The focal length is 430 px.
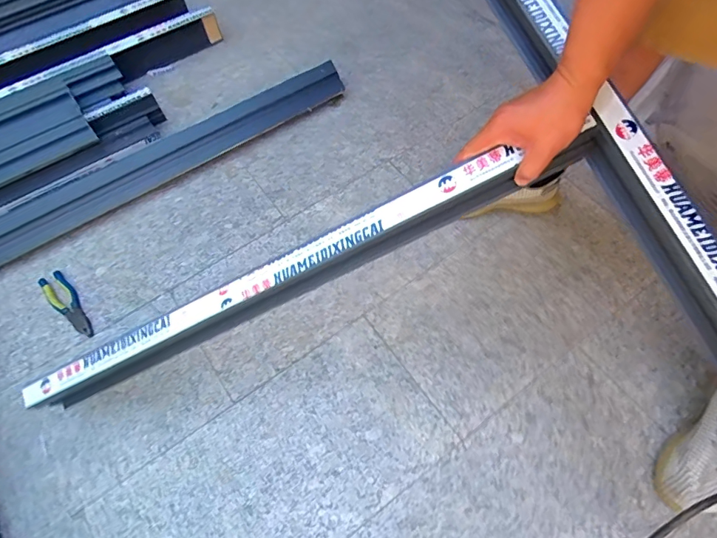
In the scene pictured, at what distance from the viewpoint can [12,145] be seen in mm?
1043

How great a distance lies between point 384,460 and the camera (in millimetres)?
751

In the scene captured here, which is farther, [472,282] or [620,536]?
[472,282]

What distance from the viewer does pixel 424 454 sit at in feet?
2.46

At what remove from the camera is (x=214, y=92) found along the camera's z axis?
49.26 inches

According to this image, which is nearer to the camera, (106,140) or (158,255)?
(158,255)

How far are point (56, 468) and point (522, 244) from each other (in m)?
1.02

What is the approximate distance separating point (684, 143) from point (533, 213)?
1.093ft

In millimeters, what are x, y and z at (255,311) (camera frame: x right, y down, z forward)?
(-158, 65, 659)

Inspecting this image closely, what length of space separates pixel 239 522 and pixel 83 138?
969mm

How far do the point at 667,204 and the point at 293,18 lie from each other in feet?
4.54

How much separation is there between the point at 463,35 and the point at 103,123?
41.09 inches

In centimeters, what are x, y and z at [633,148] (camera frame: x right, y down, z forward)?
(32.5, -14.2, 50.8)

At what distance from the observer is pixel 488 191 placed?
581mm

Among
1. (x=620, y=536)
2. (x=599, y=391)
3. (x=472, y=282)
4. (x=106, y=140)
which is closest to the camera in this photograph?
(x=620, y=536)

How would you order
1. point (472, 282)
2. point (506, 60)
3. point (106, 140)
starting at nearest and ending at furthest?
1. point (472, 282)
2. point (106, 140)
3. point (506, 60)

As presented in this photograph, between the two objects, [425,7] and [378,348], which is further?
[425,7]

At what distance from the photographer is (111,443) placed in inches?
31.30

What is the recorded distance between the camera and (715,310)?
0.47 metres

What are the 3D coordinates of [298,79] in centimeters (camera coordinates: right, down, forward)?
(-15.8, -50.4, 114.1)

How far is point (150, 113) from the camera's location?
45.88 inches

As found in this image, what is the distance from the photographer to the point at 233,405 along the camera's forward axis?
81.2 centimetres

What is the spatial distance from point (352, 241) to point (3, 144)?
1.01 m
